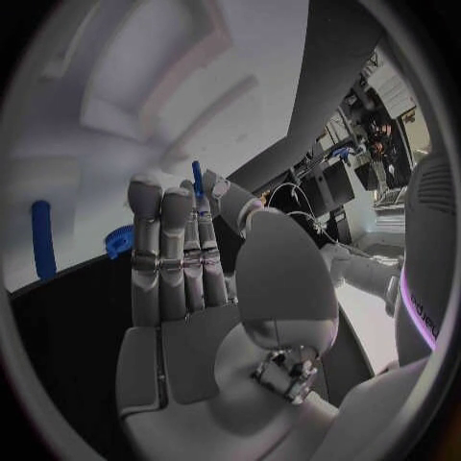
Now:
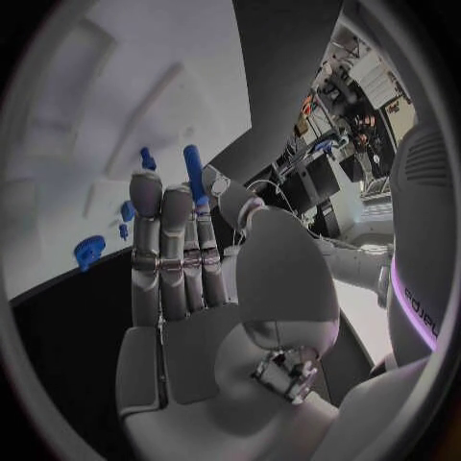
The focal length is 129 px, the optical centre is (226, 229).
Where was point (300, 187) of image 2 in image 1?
[315, 192]
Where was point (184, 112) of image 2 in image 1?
[243, 121]
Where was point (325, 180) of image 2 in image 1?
[340, 186]
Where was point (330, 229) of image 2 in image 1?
[342, 235]
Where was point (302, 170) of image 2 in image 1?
[318, 175]
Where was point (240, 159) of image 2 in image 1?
[268, 163]
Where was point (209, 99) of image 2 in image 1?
[264, 112]
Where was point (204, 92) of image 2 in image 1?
[262, 106]
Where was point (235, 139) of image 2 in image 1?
[271, 146]
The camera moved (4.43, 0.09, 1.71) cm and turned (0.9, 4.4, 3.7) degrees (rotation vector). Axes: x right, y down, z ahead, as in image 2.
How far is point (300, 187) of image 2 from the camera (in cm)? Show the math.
Match in image 1: (315, 192)
Lens distortion: too large to triangulate
Depth ≈ 105.1 cm
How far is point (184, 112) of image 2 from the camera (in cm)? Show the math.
Match in image 1: (243, 121)
Lens distortion: too large to triangulate
Depth ≈ 10.4 cm
